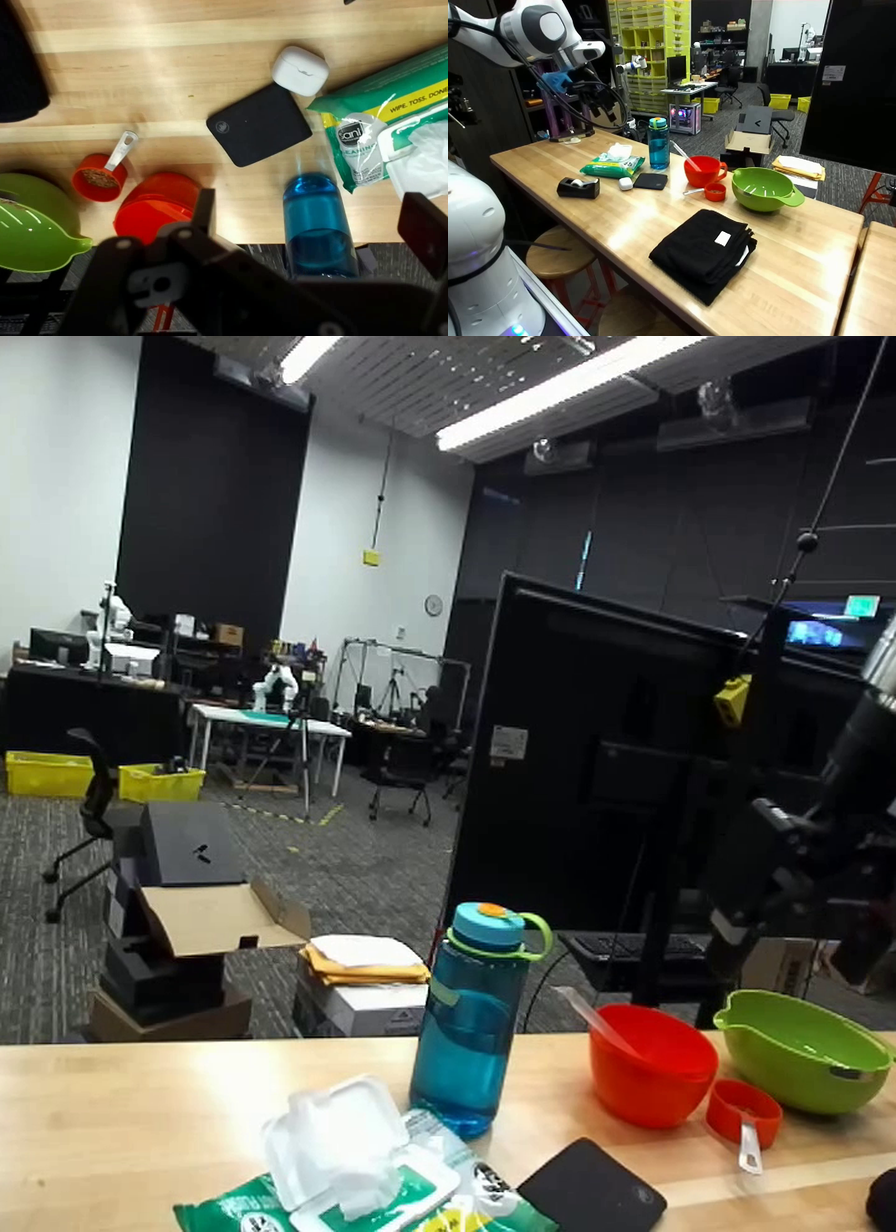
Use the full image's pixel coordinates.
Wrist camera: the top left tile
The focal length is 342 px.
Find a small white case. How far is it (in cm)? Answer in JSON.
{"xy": [301, 70], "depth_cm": 38.9}
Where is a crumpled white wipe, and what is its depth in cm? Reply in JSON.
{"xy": [440, 152], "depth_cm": 39.6}
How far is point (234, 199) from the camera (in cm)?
56.6
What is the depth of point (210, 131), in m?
0.480
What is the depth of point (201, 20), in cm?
38.7
